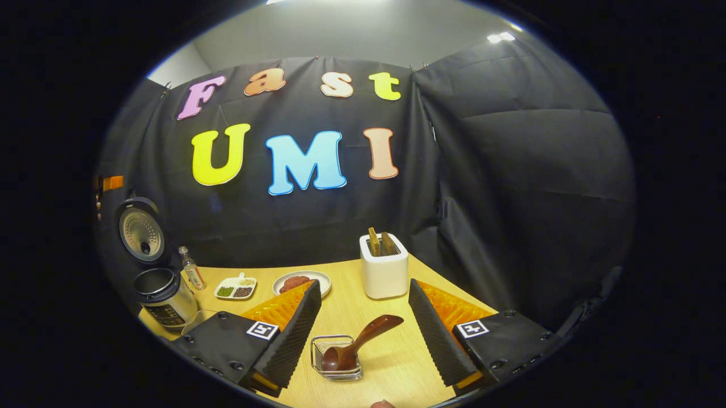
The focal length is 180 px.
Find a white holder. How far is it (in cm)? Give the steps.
Location: (384, 268)
Edge pixels: (362, 267), (408, 264)
Apparent size = sqrt((408 - 362)^2 + (267 - 264)^2) = 46 px
Actual size: about 12.2 cm
Depth = focal length * actual size / apparent size = 180 * 12.2 / 46 = 47.7 cm
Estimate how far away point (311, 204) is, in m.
0.834
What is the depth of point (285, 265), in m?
0.811
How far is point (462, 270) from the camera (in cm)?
78.5
